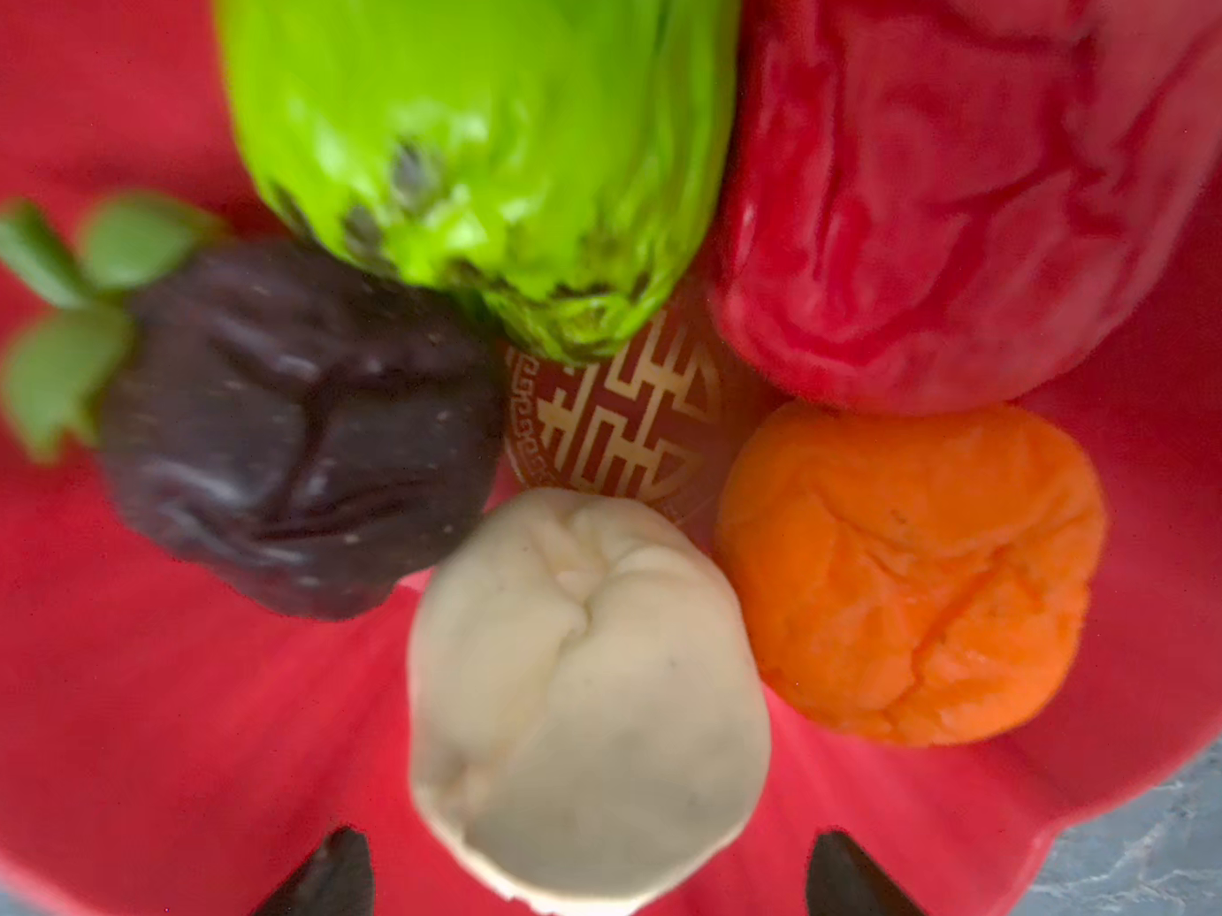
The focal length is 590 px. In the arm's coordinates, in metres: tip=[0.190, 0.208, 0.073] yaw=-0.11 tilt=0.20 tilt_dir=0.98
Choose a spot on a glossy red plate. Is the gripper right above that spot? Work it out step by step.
Glossy red plate: pixel (57, 721)
Going straight down, the gripper lands at: (588, 855)
Gap right in the picture ≈ -0.088 m
Gap up in the picture ≈ 0.015 m
Picture right, in the arm's axes = (cos(yaw), sin(yaw)) = (cos(-0.11), sin(-0.11)) = (0.994, -0.110)
Picture up, in the arm's axes = (-sin(yaw), cos(yaw)) = (0.110, 0.994)
Move = gap right × picture right + gap up × picture up = -0.088 × (0.994, -0.110) + 0.015 × (0.110, 0.994) = (-0.086, 0.025) m
Target = tip + move = (0.190, 0.208) + (-0.086, 0.025) = (0.104, 0.233) m
Length of the move = √((-0.086)² + 0.025²) = 0.090 m
Lined up (within 0.02 m)? 0.090 ≥ 0.02, so no
